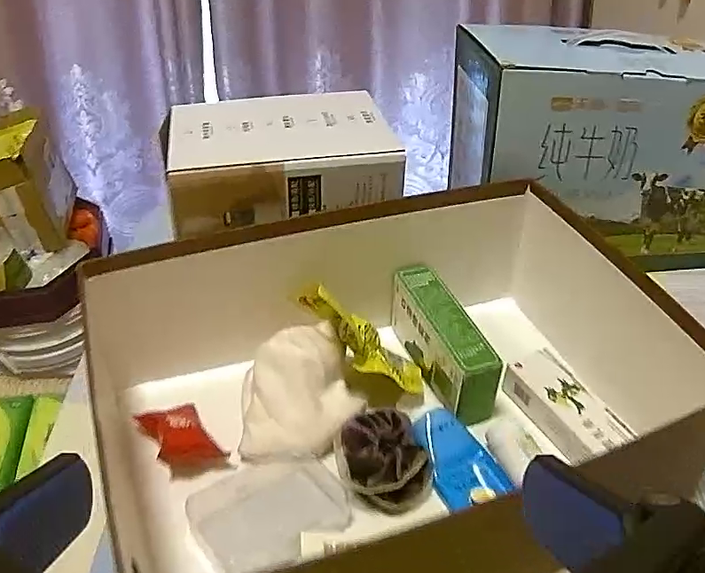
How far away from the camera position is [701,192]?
550 mm

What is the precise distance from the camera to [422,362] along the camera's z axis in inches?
18.71

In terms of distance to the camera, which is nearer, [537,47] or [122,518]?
[122,518]

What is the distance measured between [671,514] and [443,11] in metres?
1.425

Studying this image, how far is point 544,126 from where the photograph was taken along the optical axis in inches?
19.46

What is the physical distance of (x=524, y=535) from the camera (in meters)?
0.297

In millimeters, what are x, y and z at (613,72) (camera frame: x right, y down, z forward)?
(206, -168, 473)

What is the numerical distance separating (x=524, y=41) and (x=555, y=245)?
0.572 ft

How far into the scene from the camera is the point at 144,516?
37.7cm

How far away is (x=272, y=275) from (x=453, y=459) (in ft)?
0.575

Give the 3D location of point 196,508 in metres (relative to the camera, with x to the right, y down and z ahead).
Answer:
(-0.097, 0.139, 0.390)

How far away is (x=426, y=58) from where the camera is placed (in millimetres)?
1423

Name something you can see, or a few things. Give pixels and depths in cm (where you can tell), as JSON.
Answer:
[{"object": "green carton", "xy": [446, 341], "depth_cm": 43.6}, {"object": "clear lid", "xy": [269, 518]}, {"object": "white cloth", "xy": [295, 398], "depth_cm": 42.1}, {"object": "yellow wrapper", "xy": [362, 345], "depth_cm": 43.5}]

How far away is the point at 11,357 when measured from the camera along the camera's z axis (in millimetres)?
987

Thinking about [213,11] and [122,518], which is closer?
[122,518]

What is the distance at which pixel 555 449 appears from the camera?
431 mm

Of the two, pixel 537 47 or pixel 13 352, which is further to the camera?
pixel 13 352

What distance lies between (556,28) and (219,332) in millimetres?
401
